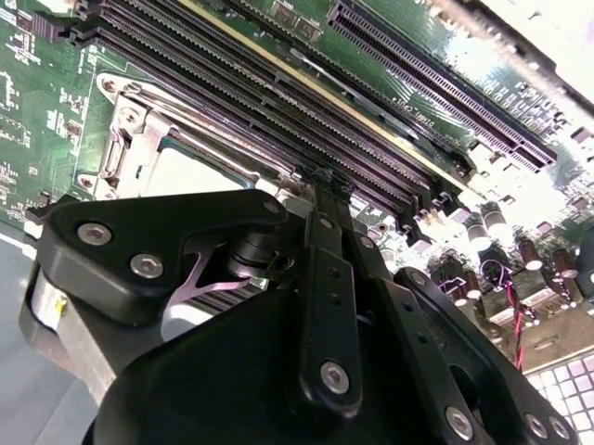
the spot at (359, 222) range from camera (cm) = 15.5
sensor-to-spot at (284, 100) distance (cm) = 13.1
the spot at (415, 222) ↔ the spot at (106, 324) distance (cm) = 11.4
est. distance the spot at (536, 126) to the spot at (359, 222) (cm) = 7.2
